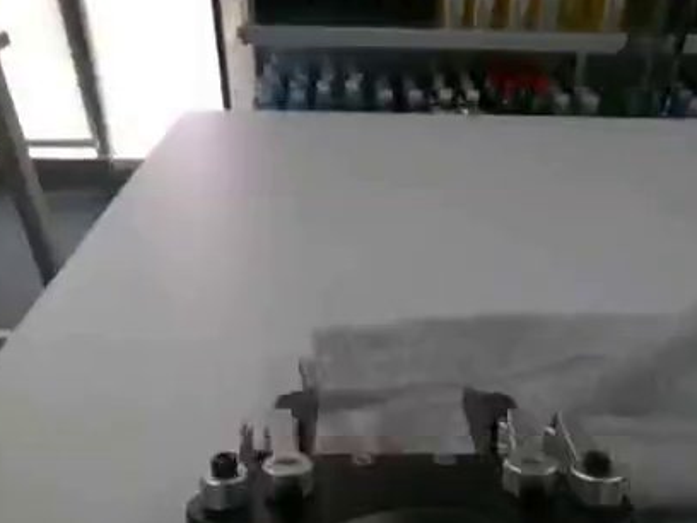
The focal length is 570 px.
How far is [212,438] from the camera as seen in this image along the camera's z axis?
26.4 cm

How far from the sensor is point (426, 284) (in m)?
0.37

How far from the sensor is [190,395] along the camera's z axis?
28.7cm

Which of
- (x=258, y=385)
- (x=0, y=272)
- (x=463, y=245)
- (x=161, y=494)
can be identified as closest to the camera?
(x=161, y=494)

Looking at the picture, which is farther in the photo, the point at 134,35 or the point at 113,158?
the point at 113,158

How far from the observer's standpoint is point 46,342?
318mm

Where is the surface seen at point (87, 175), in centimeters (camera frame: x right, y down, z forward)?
(-100.4, -33.2, 218.7)

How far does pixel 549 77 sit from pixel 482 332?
133.6 cm

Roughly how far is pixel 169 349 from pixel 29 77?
2104mm

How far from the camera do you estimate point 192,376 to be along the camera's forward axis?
0.30 m

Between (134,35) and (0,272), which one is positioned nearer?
(0,272)

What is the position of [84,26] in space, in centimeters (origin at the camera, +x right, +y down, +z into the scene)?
(-86.7, -77.2, 186.3)

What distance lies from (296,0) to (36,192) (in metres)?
0.69

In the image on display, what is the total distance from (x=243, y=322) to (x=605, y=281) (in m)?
0.24

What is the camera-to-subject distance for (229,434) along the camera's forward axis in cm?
26.6

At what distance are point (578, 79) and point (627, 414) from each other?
1.43 m

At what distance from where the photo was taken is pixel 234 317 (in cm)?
33.9

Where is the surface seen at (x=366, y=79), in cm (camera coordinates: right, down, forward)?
(4.7, -46.8, 145.5)

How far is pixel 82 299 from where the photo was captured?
351 mm

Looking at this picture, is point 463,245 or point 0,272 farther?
point 0,272

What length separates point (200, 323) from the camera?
1.095ft

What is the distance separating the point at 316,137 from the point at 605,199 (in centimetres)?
28.0

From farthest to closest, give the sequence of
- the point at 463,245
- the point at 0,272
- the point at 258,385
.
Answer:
1. the point at 0,272
2. the point at 463,245
3. the point at 258,385
